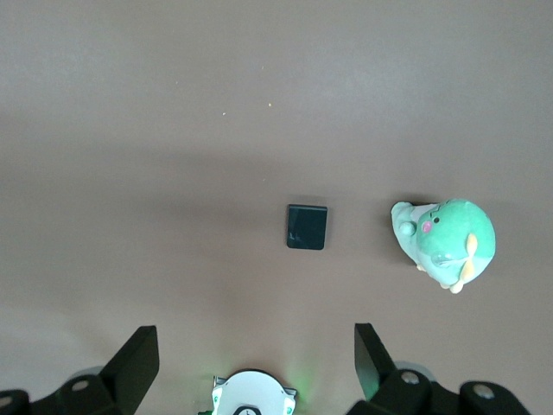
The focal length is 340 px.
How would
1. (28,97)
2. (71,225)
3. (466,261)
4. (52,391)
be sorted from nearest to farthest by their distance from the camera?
(466,261) → (28,97) → (71,225) → (52,391)

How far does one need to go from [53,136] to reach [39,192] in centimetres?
12.2

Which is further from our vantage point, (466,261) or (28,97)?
(28,97)

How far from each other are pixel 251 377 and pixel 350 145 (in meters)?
0.532

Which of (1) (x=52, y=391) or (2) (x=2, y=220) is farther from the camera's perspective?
(1) (x=52, y=391)

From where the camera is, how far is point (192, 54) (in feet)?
1.884

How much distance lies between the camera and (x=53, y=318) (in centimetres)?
74.9

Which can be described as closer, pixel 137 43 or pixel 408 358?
pixel 137 43

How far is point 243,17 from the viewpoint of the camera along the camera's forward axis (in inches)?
21.77

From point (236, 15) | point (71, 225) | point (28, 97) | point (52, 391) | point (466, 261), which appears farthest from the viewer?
point (52, 391)

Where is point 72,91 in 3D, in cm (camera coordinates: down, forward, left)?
(-21.6, 60.7, 37.8)

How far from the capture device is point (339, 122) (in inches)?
23.06

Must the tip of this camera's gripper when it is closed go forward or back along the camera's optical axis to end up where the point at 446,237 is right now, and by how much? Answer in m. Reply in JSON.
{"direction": "forward", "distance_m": 0.289}

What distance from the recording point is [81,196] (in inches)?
26.05

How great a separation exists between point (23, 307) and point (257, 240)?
0.565 metres

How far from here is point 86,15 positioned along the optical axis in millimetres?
571

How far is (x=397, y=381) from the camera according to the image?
0.339 feet

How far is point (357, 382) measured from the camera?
730 millimetres

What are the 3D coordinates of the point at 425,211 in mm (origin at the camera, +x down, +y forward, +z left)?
(4, 530, -234)

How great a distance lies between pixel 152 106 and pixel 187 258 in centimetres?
29.9

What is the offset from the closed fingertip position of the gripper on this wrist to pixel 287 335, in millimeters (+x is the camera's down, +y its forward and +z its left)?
(211, 547, -30)

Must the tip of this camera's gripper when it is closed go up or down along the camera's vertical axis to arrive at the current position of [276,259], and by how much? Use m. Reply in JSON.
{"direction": "down", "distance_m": 0.041}

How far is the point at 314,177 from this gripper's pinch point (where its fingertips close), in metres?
0.473

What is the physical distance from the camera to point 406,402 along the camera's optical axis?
3.67 inches

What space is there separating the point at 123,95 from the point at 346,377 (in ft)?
2.390

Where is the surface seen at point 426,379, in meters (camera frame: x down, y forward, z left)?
(0.053, 0.103, -0.046)

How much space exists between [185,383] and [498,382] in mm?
687
